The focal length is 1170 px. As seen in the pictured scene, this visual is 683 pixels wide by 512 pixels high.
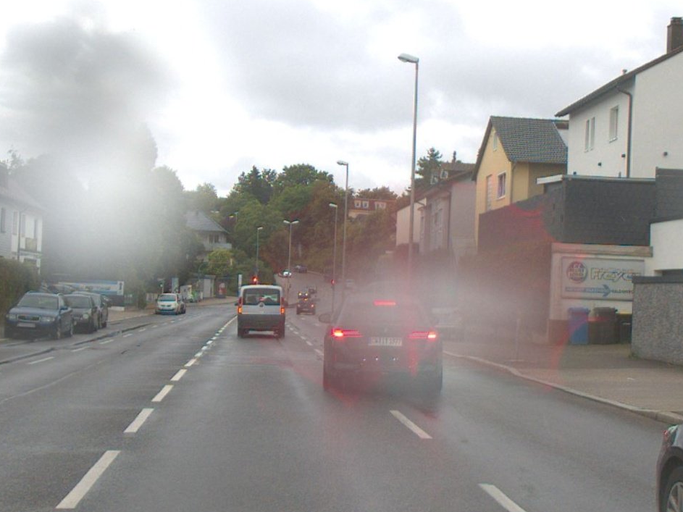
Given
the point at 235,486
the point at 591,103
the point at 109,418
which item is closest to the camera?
the point at 235,486

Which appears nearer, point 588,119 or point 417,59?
point 417,59

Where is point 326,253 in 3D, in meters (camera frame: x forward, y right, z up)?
(17.64, -0.23, 0.03)

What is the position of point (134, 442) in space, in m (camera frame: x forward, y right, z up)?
(11.76, -2.11, -1.81)

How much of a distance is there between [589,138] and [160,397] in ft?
120

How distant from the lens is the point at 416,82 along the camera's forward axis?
150 feet

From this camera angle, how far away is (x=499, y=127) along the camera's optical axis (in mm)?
69605

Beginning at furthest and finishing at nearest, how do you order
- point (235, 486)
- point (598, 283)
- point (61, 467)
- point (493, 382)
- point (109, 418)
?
point (598, 283) > point (493, 382) > point (109, 418) > point (61, 467) > point (235, 486)

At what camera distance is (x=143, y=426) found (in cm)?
1316

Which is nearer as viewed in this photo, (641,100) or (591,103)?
(641,100)

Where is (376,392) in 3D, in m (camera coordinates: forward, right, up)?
(18.23, 0.55, -2.04)

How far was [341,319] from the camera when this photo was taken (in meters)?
17.6

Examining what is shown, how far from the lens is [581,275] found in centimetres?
3586

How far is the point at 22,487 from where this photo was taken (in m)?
9.04

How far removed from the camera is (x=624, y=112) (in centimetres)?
4545

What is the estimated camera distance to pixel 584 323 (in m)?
35.1

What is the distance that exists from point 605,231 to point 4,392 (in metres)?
23.0

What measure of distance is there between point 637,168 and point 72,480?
123 feet

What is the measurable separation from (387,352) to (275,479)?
808 cm

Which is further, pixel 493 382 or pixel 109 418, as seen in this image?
pixel 493 382

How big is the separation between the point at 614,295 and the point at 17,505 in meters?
29.6

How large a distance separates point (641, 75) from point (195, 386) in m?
29.6

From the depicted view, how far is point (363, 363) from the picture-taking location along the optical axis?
17.5 meters
